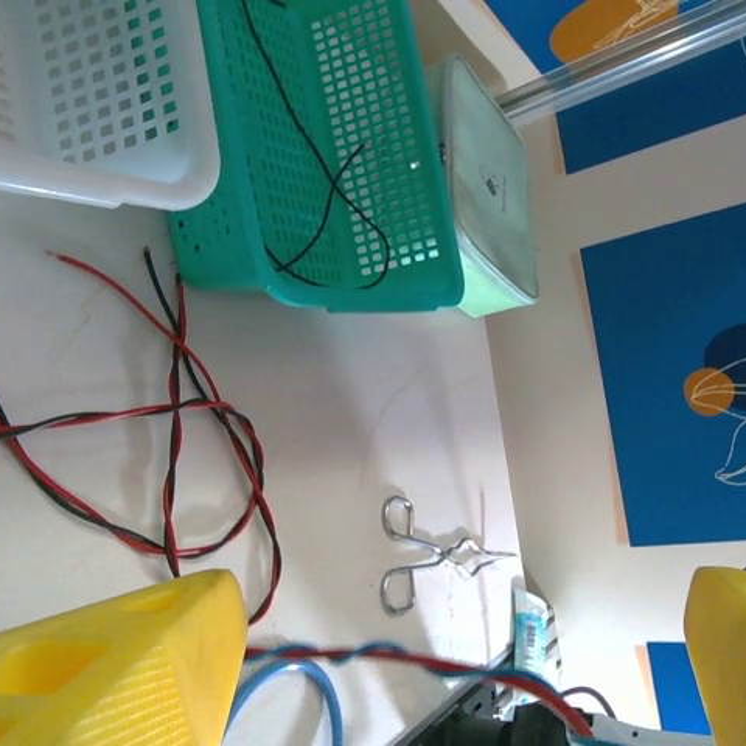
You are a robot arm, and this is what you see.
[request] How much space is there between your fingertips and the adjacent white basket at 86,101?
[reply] It measures 368 mm.
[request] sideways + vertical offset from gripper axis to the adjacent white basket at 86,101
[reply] Move 208 mm left and 62 mm up.
